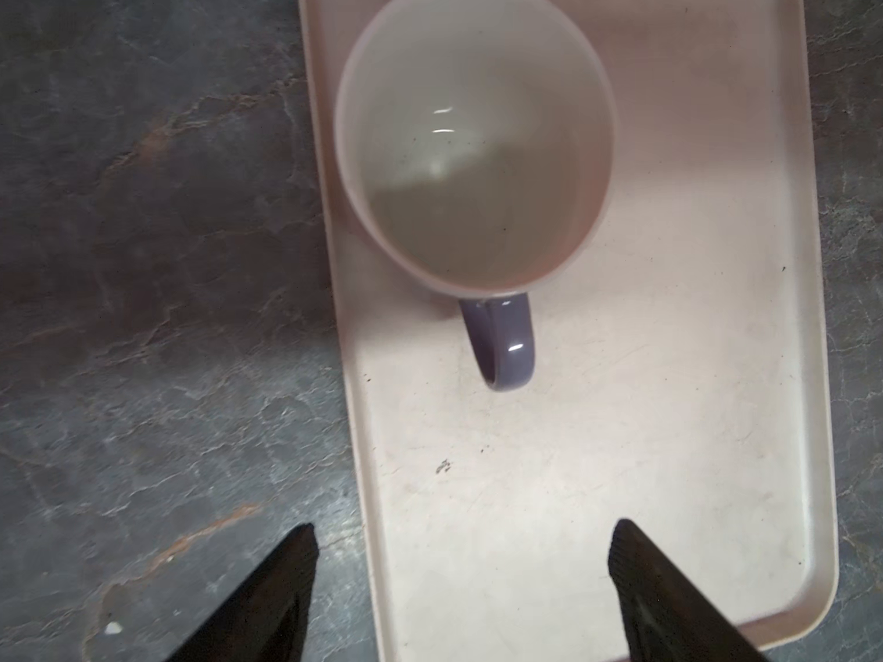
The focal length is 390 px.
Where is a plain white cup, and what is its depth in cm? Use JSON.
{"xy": [473, 205], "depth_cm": 19.6}
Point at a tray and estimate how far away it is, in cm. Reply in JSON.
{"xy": [667, 423], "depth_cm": 22.5}
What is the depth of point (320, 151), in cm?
19.1
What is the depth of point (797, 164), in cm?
22.8
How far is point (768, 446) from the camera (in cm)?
23.7
